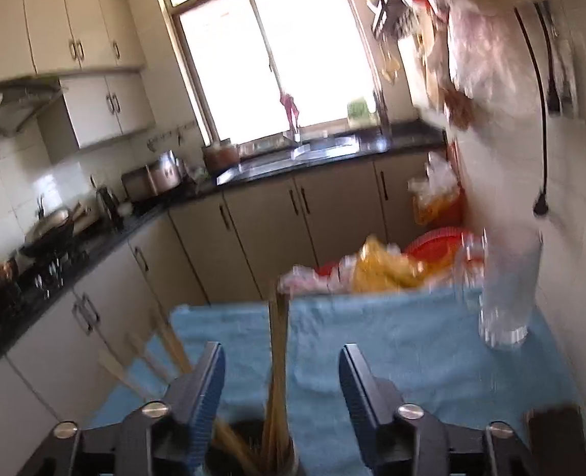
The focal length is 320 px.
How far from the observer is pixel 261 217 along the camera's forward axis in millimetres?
1544

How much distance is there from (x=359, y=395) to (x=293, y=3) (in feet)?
7.062

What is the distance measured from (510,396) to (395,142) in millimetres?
1304

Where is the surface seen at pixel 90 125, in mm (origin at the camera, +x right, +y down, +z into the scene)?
(-1104, -654, 1393)

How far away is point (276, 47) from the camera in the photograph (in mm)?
1740

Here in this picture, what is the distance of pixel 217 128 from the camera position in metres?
2.059

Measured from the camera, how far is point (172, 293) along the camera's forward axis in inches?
61.40

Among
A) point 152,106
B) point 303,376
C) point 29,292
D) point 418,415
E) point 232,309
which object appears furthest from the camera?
point 152,106

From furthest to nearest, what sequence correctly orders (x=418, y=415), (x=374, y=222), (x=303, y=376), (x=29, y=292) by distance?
(x=374, y=222)
(x=29, y=292)
(x=303, y=376)
(x=418, y=415)

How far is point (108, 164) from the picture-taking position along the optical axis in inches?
73.56

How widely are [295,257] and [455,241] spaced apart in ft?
3.007

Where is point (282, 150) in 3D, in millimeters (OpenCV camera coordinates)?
(-66, -554, 1925)

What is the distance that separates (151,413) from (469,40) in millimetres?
660

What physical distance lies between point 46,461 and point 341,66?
204.4 centimetres

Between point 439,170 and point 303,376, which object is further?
point 439,170

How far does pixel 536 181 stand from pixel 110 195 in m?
2.020

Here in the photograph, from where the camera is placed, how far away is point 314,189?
56.44 inches

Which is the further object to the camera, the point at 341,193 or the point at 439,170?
the point at 341,193

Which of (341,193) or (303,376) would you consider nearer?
(303,376)

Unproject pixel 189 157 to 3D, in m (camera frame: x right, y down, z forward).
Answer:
(-0.709, -0.568, 2.052)

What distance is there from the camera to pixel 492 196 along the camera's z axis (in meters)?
0.793

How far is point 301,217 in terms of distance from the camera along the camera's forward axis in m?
1.508

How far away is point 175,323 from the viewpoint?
60.6 cm
